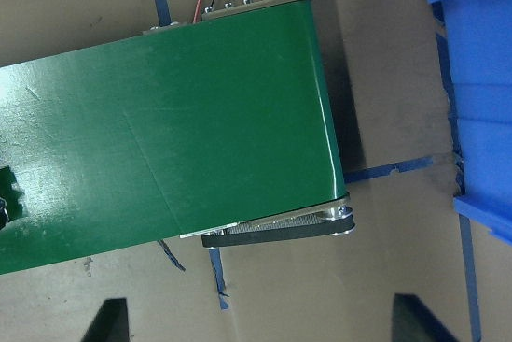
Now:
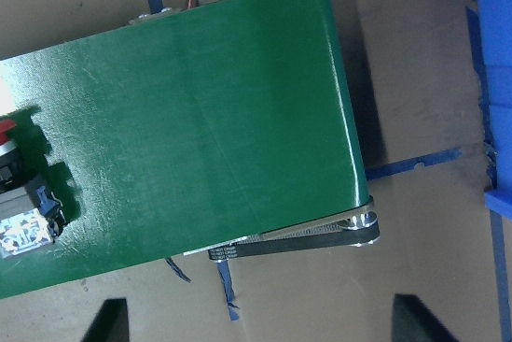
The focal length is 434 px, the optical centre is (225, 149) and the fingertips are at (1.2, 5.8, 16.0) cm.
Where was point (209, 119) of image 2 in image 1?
[194, 122]
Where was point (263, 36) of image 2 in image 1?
[253, 50]
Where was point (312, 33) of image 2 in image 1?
[297, 48]
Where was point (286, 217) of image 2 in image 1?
[268, 207]
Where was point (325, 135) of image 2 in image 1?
[306, 134]
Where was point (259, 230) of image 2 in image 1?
[242, 218]
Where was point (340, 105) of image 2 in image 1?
[321, 110]
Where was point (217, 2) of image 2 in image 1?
[217, 18]
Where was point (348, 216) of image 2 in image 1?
[326, 207]
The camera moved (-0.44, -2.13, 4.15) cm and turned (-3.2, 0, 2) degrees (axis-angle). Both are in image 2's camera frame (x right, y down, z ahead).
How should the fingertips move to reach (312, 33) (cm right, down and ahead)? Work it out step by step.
Same point in image 1: (297, 48)
Lens distortion: small
Corrected for the turn = (297, 48) rotated by (3.2, 0, -2) degrees = (294, 20)
Shift in x = 294 - 312 = -18 px
Pixels from centre = 294 - 225 = 69 px
Depth = (focal length × move right - pixels from centre × move ahead) / shift = (434 × (-0.44) - 69 × 4.15) / (-18) = (-190.96 - 286.35) / (-18) = -477.31 / (-18) = 26.5 cm
Right of the camera = (x - centre x) × depth / focal length = (312 - 225) × 26.5 / 434 = 5.3 cm
Down from the camera = (y - centre y) × depth / focal length = (33 - 149) × 26.5 / 434 = -7.1 cm
Offset = (right, down, depth) - fingertips = (5.3, -7.1, 26.5) - (1.2, 5.8, 16.0) = (4.1, -12.9, 10.5) cm
Between the fingers? no
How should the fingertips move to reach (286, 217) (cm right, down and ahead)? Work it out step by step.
Same point in image 1: (268, 207)
Lens distortion: small
Corrected for the turn = (268, 207) rotated by (3.2, 0, -2) degrees = (269, 181)
Shift in y = 181 - 217 = -36 px
Pixels from centre = 181 - 149 = 32 px
Depth = (focal length × move down - pixels from centre × move ahead) / shift = (434 × (-2.13) - 32 × 4.15) / (-36) = (-924.42 - 132.8) / (-36) = -1057.22 / (-36) = 29.4 cm
Right of the camera = (x - centre x) × depth / focal length = (286 - 225) × 29.4 / 434 = 4.1 cm
Down from the camera = (y - centre y) × depth / focal length = (217 - 149) × 29.4 / 434 = 4.6 cm
Offset = (right, down, depth) - fingertips = (4.1, 4.6, 29.4) - (1.2, 5.8, 16.0) = (2.9, -1.2, 13.4) cm
Between the fingers? no
